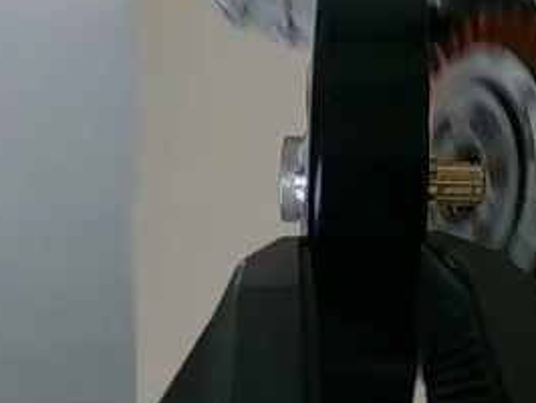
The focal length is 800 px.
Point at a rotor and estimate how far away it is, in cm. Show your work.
Location: (369, 152)
Edges: (308, 180), (427, 181)
Size in the image = √((427 − 308)² + (181 − 180)²) = 119 px
Real size ≈ 1.3 cm
Depth = focal length × real size ÷ size in the image = 800 × 1.3 ÷ 119 = 8.7 cm
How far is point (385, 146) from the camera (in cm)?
9.0
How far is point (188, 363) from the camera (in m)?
0.075
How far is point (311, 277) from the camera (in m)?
0.082
